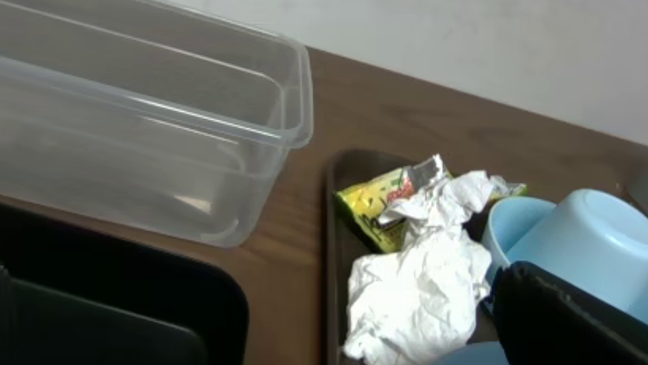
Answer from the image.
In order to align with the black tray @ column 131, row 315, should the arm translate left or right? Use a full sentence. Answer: From the hand's current position, the black tray @ column 131, row 315 is to the left.
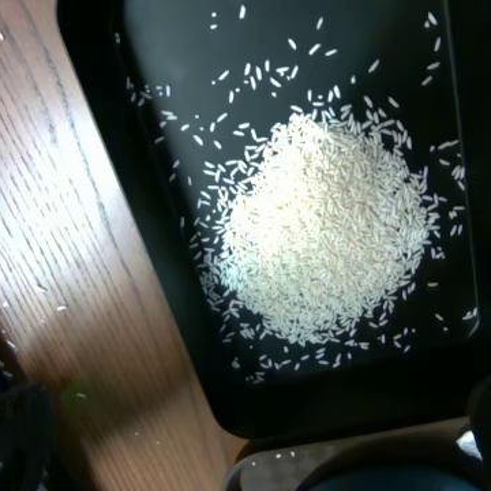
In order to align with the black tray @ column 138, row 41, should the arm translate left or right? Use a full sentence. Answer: From the hand's current position, the black tray @ column 138, row 41 is to the left.
